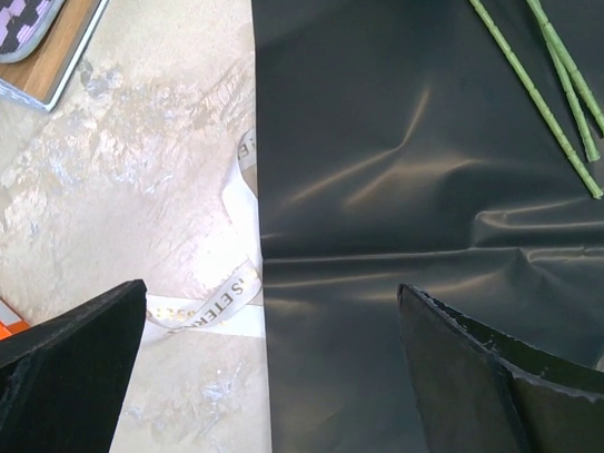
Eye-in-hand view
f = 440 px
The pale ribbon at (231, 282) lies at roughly 33.9 centimeters from the camera.
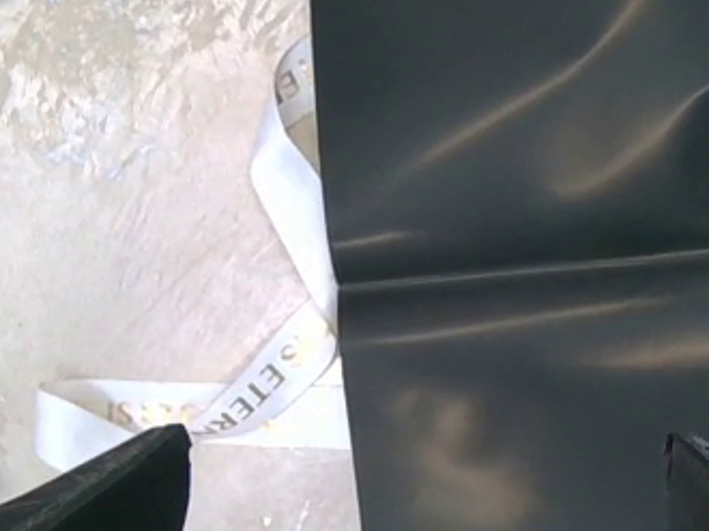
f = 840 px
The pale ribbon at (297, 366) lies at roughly 33.9 centimeters from the camera.
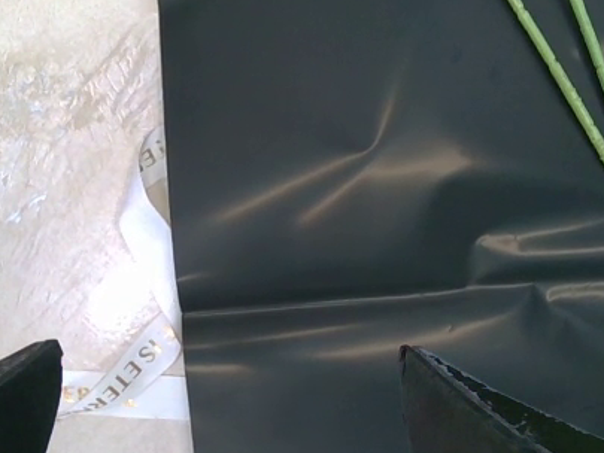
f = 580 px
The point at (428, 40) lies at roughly 30.9 centimeters from the camera.
